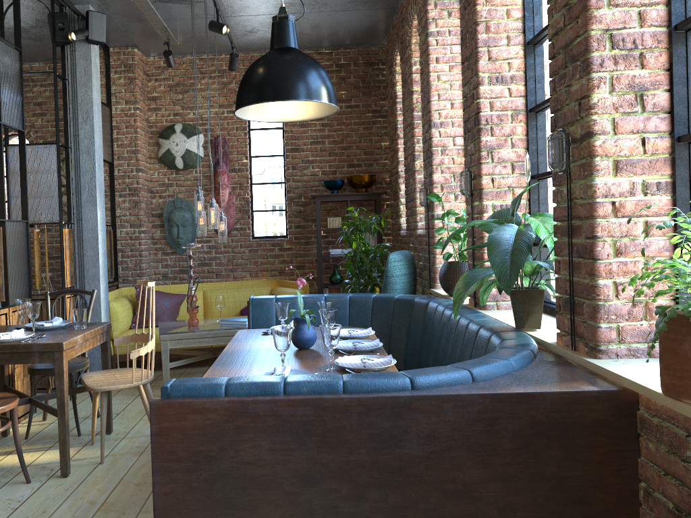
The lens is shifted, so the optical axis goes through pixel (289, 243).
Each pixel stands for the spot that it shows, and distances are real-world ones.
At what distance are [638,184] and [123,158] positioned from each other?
17.6ft

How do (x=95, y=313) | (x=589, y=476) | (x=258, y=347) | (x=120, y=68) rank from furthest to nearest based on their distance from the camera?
(x=120, y=68) > (x=95, y=313) > (x=258, y=347) > (x=589, y=476)

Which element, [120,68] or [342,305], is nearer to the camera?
[342,305]

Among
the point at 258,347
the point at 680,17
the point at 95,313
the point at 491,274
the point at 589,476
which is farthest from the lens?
the point at 95,313

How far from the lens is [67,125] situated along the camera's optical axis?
5.20m

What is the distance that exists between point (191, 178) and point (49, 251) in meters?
1.82

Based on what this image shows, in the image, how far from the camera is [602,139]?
185 centimetres

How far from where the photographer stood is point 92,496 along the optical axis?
9.58ft

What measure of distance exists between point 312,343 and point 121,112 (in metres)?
4.30

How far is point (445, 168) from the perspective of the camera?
4.27 metres

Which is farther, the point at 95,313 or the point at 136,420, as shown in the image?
the point at 95,313

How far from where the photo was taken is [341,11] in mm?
5541

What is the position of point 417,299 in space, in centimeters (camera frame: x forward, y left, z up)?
(376, -81, -35)

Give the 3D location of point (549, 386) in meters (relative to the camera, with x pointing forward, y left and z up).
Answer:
(1.69, -0.74, -0.41)

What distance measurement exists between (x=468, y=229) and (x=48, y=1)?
4052 millimetres

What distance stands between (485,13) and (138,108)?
4.21 meters

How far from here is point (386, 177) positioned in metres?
6.61

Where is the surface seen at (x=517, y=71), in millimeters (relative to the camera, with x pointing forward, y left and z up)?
(3062, -1173, 885)

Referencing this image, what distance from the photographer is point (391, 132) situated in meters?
6.31

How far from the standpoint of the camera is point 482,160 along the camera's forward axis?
3068mm

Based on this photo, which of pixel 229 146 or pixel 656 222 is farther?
pixel 229 146

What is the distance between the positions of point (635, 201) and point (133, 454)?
2897 millimetres

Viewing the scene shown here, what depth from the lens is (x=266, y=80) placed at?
9.05 feet
